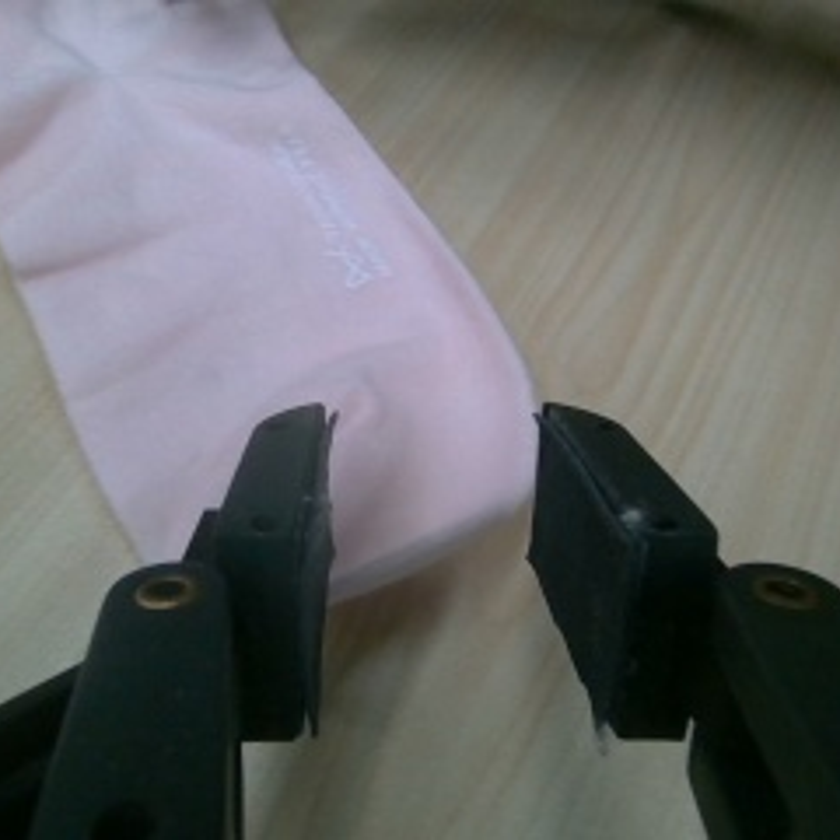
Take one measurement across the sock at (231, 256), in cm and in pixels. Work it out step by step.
True span ≈ 8.2 cm
Edge pixels: (55, 369), (380, 163)
Span in pixels = √((380 − 55)² + (369 − 163)²) = 385 px
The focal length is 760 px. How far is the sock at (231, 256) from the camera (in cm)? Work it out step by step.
Depth = focal length × true span / span in pixels = 760 × 8.2 / 385 = 16.2 cm
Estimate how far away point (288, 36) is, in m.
0.197
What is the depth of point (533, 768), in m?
0.116
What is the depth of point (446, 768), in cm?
11.5
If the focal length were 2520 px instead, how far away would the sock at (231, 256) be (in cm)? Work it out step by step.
Depth = focal length × true span / span in pixels = 2520 × 8.2 / 385 = 53.7 cm
